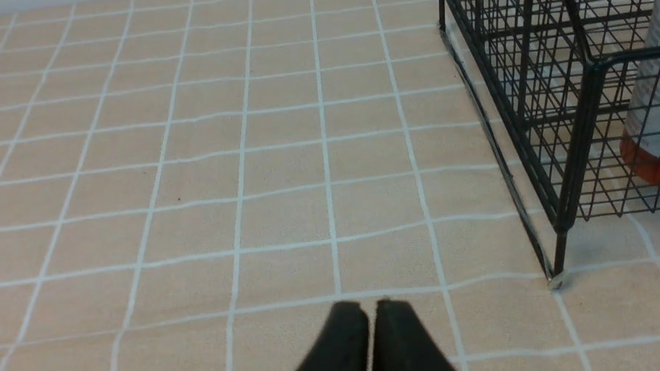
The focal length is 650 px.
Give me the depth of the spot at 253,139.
Around 0.407 m
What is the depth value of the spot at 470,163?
Around 0.368 m
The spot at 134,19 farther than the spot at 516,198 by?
Around 0.204 m
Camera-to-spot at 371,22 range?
Around 0.501 m
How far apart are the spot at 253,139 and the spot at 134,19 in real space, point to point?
Around 0.208 m
